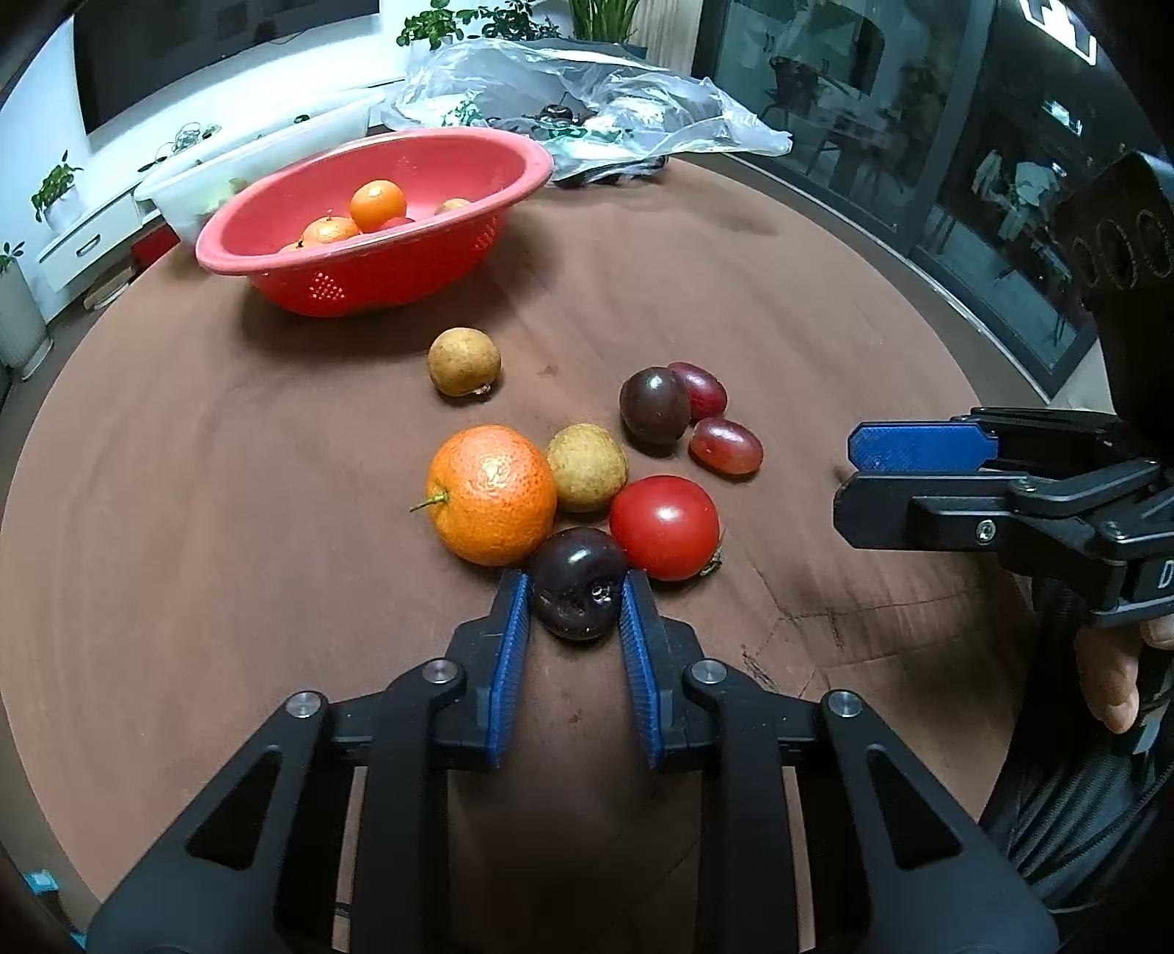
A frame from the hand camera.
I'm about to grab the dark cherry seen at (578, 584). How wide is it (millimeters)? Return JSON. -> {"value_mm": 25}
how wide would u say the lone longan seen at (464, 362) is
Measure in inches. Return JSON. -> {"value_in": 1.1}
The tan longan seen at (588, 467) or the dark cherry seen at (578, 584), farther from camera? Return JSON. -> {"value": "tan longan"}
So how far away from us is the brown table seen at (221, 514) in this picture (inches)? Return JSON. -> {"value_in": 5.2}
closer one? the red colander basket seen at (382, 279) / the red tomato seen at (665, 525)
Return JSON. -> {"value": "red tomato"}
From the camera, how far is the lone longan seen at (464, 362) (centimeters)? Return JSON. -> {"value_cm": 15.7}
